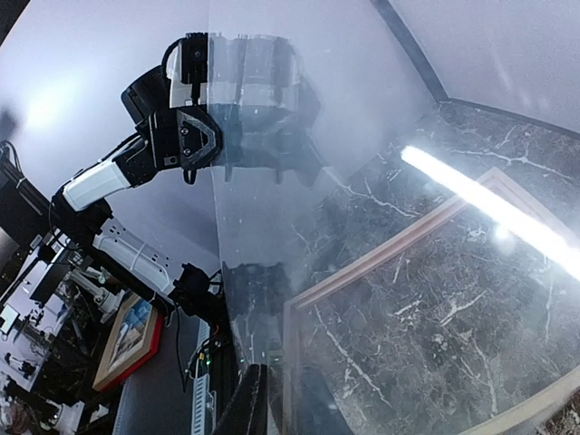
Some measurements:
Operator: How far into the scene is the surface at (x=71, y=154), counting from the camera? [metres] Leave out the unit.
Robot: 0.672
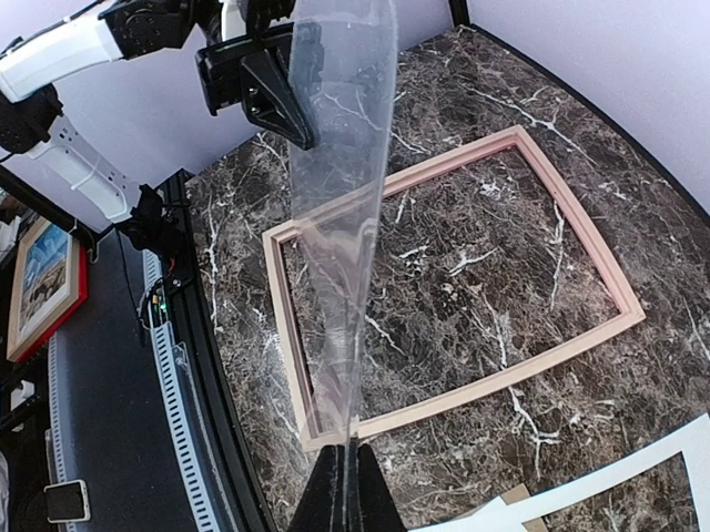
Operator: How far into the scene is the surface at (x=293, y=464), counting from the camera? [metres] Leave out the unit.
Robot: 0.429
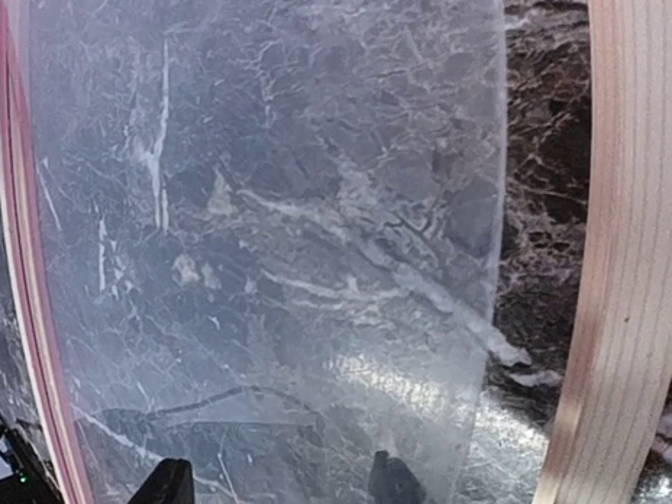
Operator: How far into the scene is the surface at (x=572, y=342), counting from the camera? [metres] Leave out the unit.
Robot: 0.095
